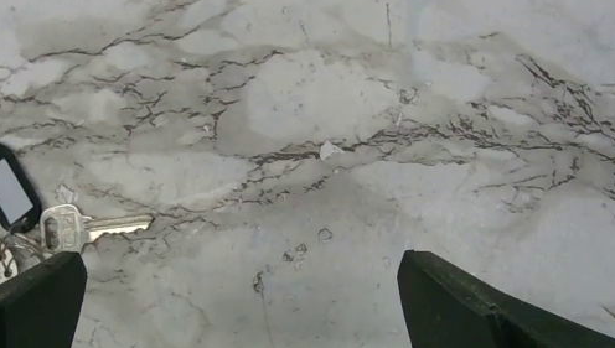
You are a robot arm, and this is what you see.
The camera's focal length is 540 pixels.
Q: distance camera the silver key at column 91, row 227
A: about 23.9 cm
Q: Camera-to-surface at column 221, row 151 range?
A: about 24.3 cm
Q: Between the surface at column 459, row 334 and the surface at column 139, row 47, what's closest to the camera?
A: the surface at column 459, row 334
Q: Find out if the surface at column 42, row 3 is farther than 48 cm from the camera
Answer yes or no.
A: no
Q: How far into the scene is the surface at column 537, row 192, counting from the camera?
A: about 23.5 cm
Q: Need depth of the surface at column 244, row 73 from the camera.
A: about 24.9 cm
